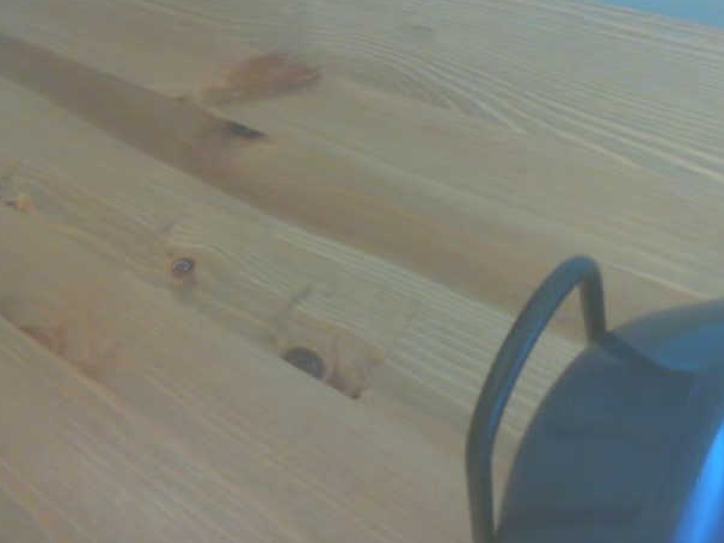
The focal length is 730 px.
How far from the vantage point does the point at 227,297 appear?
31.2cm

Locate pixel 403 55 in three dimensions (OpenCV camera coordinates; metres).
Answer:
(0.020, -0.108, 0.367)

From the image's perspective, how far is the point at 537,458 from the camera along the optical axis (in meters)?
0.150

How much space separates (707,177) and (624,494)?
0.196 meters

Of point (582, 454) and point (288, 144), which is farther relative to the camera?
point (288, 144)

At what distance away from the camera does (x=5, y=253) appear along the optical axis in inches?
14.08

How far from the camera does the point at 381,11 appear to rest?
1.273ft

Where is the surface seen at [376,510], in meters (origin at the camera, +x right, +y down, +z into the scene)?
(0.005, 0.081, 0.249)

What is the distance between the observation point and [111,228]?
0.350 meters

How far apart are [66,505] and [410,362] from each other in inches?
5.53

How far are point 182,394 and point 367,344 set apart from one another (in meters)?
0.077

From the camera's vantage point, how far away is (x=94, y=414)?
296 mm

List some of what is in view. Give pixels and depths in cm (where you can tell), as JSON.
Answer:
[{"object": "bowl", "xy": [618, 463], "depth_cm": 13.4}, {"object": "stand", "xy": [517, 357]}]

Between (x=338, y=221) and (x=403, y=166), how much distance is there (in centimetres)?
3.9

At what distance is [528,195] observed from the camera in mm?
304

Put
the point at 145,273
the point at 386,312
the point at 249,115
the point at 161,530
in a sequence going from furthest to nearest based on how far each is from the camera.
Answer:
1. the point at 249,115
2. the point at 145,273
3. the point at 386,312
4. the point at 161,530

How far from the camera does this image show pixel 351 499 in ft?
0.830

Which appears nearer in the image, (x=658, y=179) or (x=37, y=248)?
(x=658, y=179)
